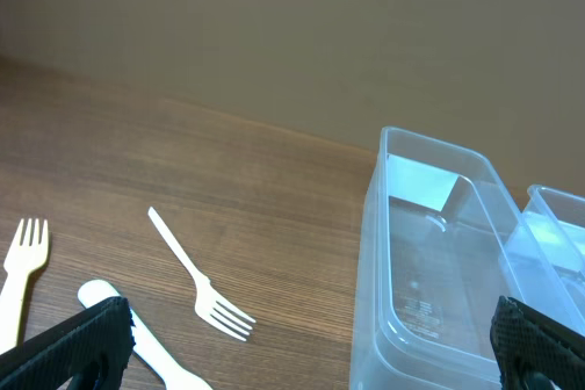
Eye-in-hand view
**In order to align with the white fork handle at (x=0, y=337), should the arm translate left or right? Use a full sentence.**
Measured against the claw, the white fork handle at (x=0, y=337) lies left.

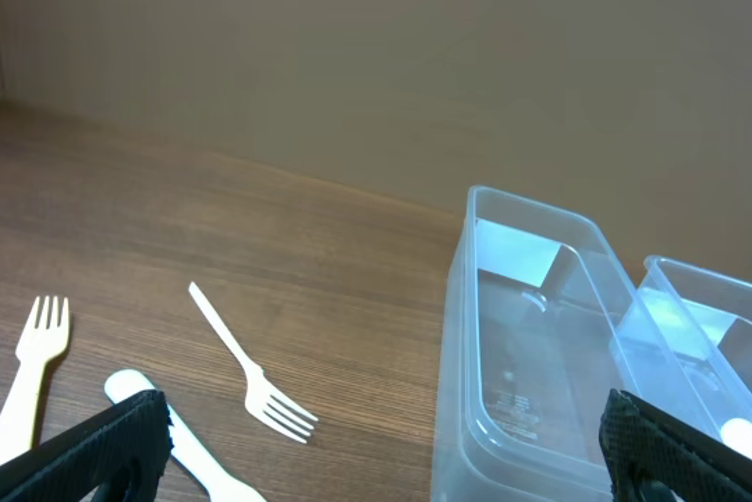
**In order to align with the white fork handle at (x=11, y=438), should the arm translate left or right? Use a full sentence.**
Measured against the claw, the white fork handle at (x=11, y=438) lies left.

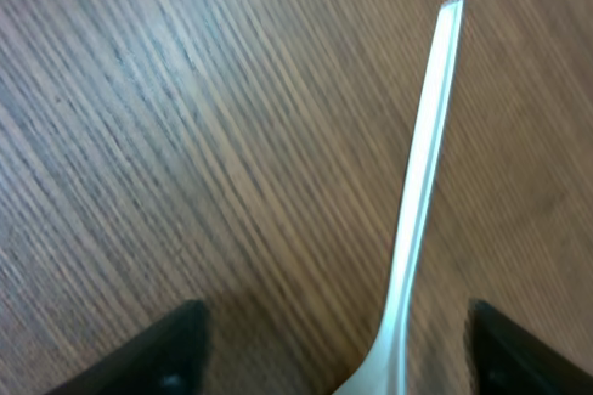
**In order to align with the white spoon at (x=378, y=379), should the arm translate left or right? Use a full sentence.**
Measured against the claw, the white spoon at (x=378, y=379) lies right.

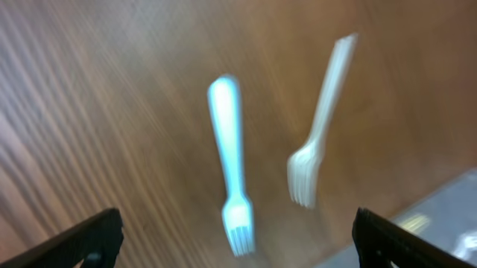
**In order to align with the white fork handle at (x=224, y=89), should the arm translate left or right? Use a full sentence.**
Measured against the claw, the white fork handle at (x=224, y=89) lies left.

